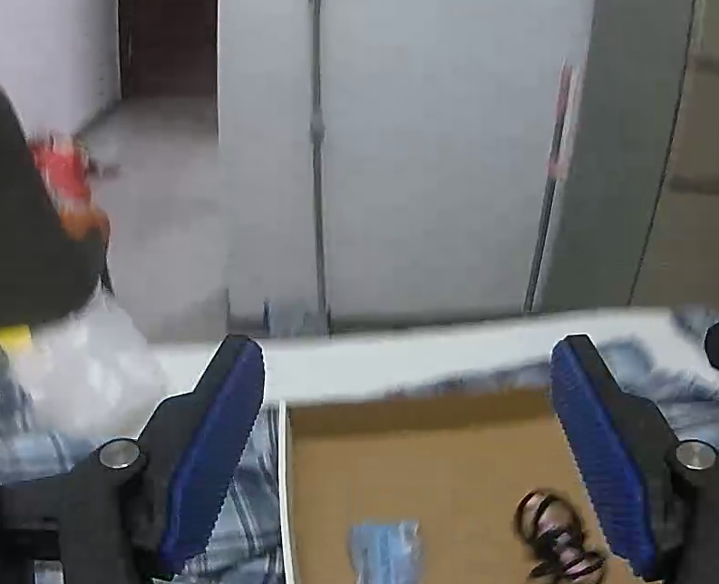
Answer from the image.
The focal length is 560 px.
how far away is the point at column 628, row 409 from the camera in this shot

9.4 cm

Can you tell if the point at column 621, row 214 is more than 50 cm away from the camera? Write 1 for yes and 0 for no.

1

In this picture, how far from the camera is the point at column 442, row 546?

33.1 cm

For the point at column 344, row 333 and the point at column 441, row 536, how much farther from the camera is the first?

136.9 cm

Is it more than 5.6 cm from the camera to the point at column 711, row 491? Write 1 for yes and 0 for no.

1

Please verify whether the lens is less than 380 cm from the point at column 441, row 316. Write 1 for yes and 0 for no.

1

